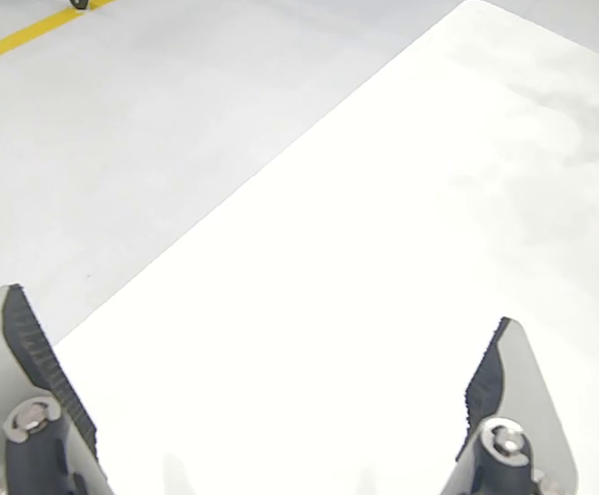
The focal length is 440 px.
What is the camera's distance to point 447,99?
1.738ft

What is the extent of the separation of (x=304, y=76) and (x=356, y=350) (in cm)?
151.7

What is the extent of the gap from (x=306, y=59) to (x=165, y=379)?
65.30 inches

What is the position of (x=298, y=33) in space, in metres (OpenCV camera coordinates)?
(-0.005, -0.858, 1.846)

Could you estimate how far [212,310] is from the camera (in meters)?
0.32

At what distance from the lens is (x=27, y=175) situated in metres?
1.23

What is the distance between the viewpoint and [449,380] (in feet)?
1.01

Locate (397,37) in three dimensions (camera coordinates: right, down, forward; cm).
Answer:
(40.3, -85.8, 190.1)

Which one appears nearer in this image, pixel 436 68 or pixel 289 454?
pixel 289 454

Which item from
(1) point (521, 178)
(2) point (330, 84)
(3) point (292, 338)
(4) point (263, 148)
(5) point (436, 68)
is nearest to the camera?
(3) point (292, 338)

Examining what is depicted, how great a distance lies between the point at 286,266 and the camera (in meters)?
0.35

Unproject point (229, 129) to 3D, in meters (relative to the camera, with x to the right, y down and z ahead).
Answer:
(-0.225, -0.375, 1.436)

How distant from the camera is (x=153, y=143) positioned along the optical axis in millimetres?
1363

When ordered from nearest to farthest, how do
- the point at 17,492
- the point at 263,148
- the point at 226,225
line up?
the point at 17,492, the point at 226,225, the point at 263,148

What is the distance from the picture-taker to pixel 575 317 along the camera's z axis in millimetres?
363

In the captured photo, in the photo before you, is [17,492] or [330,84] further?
[330,84]

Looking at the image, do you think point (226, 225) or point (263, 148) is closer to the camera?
point (226, 225)

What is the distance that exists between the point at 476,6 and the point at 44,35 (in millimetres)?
1648

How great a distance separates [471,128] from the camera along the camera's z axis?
19.75 inches

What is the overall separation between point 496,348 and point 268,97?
1.56 m

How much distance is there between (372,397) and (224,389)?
10.1 cm

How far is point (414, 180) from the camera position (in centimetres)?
43.7

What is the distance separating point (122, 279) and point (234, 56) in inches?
41.00
